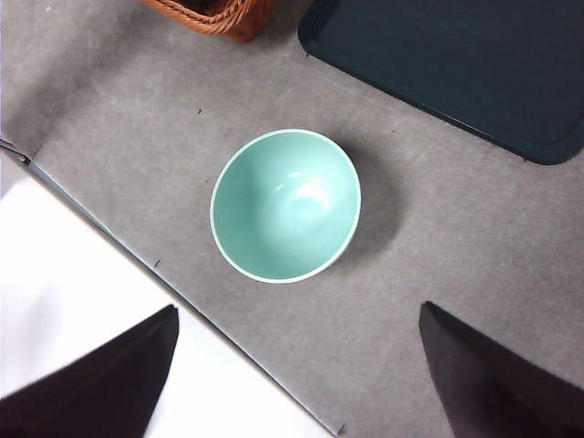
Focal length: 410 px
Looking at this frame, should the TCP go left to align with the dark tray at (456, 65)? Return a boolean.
false
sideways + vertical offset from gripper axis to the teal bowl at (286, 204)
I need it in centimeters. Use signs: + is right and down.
[-1.2, 5.0]
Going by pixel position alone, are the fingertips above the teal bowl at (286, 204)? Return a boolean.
false
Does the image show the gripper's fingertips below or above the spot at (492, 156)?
below
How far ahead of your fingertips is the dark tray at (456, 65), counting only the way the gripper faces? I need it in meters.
0.266
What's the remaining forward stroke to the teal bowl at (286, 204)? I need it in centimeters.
24.3
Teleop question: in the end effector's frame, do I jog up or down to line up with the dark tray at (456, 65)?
up
